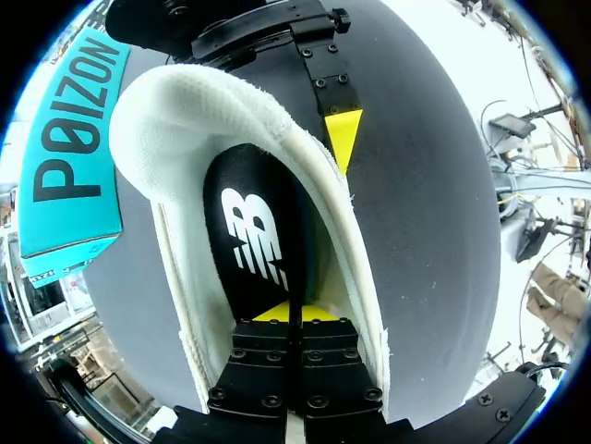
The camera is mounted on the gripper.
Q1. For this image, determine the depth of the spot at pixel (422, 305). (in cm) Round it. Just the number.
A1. 13

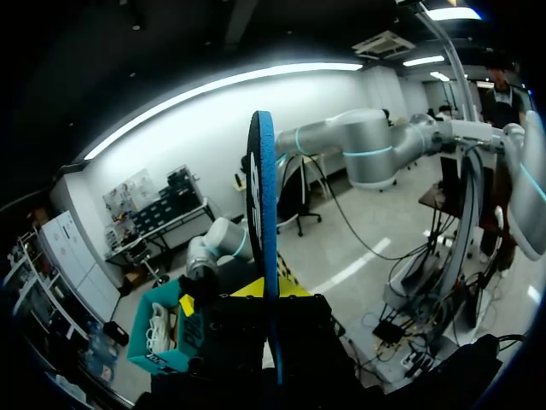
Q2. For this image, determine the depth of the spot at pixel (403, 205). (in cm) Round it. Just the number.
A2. 205

